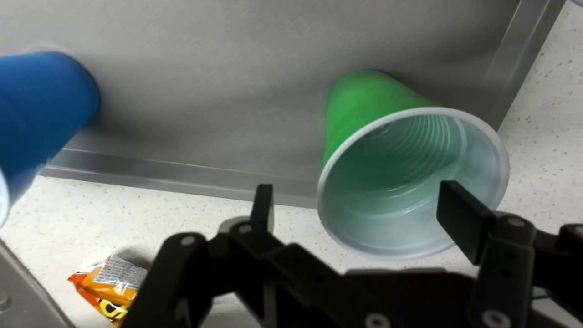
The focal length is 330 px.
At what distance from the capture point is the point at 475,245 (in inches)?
5.19

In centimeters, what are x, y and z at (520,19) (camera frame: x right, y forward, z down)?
(15.9, 23.4, -9.9)

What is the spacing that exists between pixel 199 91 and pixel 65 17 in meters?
0.10

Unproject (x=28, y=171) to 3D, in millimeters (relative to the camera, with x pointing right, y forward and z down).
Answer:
(-140, 175, 6)

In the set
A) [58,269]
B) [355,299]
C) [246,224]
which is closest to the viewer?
[355,299]

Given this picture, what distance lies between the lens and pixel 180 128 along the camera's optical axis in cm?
27.2

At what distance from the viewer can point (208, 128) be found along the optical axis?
273 millimetres

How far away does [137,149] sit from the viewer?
28.1 centimetres

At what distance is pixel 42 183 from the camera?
30.2 cm

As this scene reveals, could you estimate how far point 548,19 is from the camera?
23.2cm

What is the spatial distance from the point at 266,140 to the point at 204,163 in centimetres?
5.9

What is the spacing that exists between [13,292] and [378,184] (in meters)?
0.42

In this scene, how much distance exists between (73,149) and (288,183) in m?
0.18

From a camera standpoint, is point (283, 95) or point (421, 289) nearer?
point (421, 289)

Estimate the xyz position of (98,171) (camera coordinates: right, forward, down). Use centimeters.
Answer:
(-16.8, 28.5, 0.9)

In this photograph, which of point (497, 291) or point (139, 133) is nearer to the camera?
point (497, 291)

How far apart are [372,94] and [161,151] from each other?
188mm

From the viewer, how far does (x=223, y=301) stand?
0.39 m

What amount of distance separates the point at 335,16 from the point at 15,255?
15.52 inches

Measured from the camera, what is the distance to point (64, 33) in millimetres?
232

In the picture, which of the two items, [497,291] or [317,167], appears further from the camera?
[317,167]

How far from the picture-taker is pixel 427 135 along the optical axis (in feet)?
0.74

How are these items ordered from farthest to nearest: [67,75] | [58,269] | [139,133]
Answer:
[58,269] → [139,133] → [67,75]
